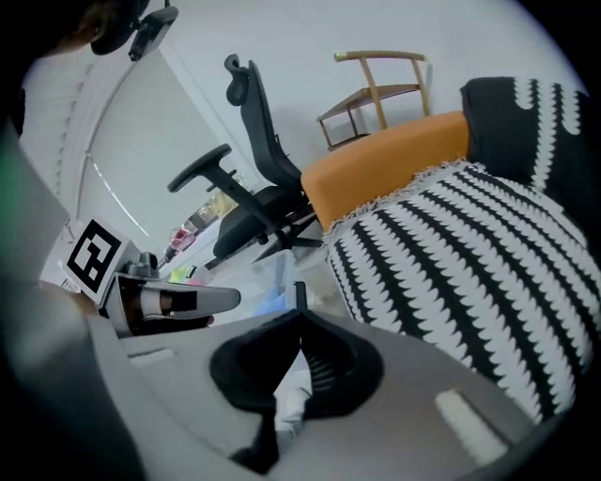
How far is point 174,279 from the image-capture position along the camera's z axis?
1.166m

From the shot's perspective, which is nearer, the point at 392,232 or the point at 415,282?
the point at 415,282

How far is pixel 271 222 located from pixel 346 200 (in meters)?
0.307

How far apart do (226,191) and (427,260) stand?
0.543 meters

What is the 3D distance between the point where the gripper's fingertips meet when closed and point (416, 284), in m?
0.191

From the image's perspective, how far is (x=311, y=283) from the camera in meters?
0.747

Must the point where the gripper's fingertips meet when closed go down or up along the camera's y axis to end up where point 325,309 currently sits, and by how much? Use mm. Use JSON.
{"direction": "down", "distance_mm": 254}

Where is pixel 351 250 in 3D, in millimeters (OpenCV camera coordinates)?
(109, 18, 303)

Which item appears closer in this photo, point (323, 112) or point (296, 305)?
point (296, 305)

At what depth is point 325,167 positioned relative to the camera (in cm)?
29.7

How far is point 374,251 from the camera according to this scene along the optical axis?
262mm

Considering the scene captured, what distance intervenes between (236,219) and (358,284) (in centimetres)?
60.4

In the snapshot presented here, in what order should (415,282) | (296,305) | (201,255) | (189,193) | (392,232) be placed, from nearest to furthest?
1. (415,282)
2. (392,232)
3. (296,305)
4. (189,193)
5. (201,255)

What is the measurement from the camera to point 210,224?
1.482 meters

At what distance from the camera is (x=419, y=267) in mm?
187

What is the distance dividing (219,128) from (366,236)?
1212 millimetres

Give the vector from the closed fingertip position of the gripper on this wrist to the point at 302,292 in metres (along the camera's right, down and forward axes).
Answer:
(0.011, 0.110, 0.340)

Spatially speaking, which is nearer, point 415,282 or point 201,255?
point 415,282

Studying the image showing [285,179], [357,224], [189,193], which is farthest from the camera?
[189,193]

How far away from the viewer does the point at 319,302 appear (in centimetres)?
64.9

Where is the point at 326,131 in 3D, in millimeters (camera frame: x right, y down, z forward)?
(173, -774, 856)

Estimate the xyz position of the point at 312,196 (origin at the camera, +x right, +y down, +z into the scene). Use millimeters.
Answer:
(26, -110, 339)

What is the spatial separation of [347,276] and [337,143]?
3.421ft

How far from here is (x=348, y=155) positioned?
28.2cm

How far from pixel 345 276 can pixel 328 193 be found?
191 mm

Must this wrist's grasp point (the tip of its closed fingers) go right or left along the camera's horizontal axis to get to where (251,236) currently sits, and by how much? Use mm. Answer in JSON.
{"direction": "left", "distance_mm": 199}

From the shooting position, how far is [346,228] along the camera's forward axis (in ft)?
1.138
